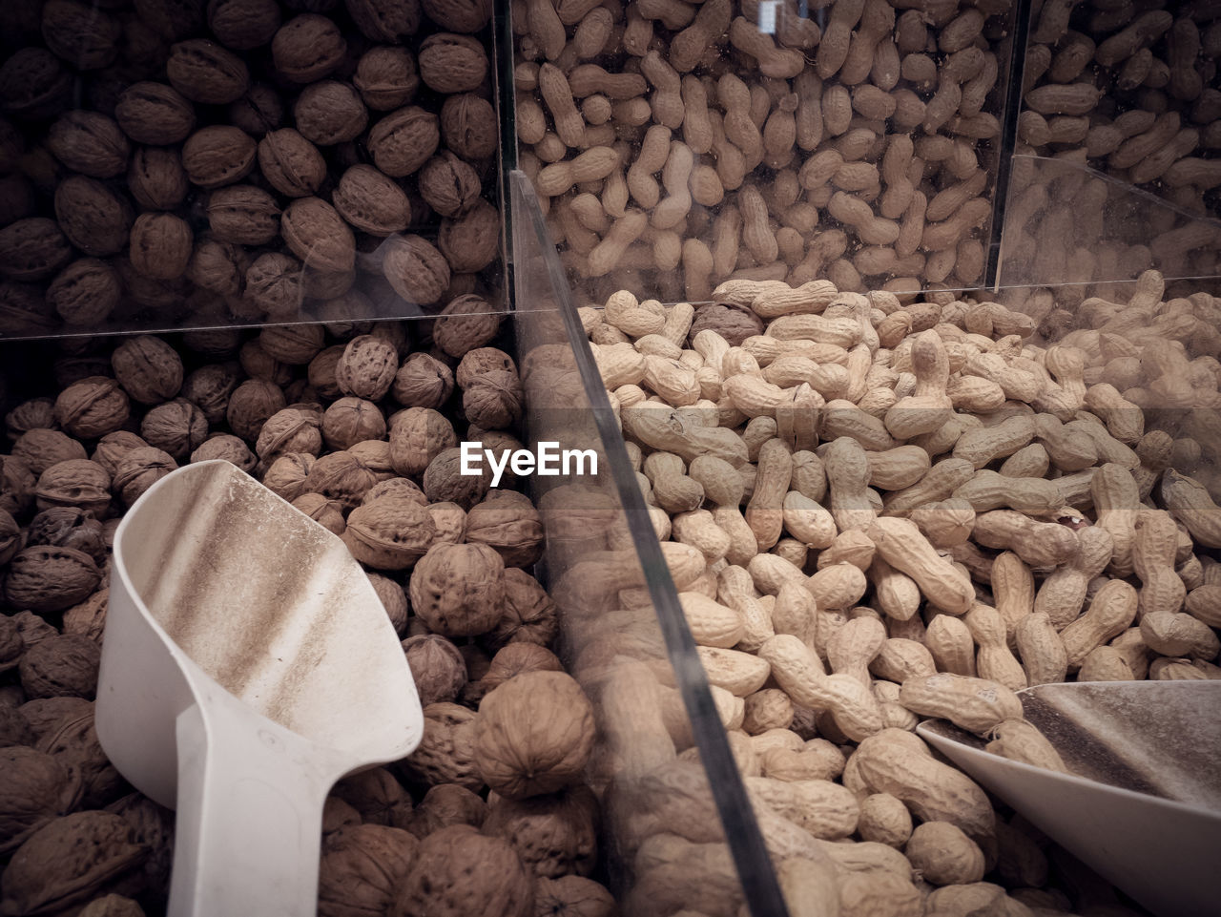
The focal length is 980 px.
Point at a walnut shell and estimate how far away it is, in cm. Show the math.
Position in the image: (535, 734)
Endpoints: (506, 798), (562, 673)
Apparent size = √((562 - 506)² + (798 - 673)²) = 137 px
Physical size ≈ 3.8 cm
Depth = focal length · physical size / apparent size = 980 · 3.8 / 137 = 27.2 cm
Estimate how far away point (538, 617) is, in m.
0.35
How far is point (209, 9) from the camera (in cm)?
40.4
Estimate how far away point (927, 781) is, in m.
0.30
